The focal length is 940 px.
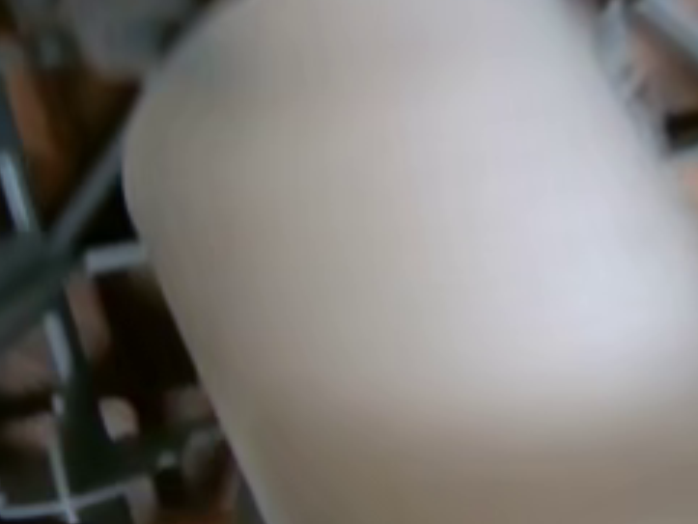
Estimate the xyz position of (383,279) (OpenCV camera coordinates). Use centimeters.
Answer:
(0.4, 0.2, 11.0)

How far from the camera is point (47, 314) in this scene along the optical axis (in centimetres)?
19.0

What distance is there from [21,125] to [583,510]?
0.444 ft

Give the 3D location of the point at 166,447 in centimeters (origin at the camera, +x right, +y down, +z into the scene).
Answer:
(-3.2, 3.5, 18.9)

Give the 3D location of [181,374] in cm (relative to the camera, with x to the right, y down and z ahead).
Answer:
(-3.2, 2.3, 20.4)

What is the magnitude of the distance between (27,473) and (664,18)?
0.484 ft

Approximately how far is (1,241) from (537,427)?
12.0cm

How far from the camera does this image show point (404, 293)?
4.27 inches

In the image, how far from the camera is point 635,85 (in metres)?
0.184

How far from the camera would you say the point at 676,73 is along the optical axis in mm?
183

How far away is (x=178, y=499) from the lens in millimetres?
207

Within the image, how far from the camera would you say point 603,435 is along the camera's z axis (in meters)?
0.099

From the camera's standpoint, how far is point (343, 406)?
0.354ft

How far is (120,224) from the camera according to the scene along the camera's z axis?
19.0cm

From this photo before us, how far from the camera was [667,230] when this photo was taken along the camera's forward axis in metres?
0.113
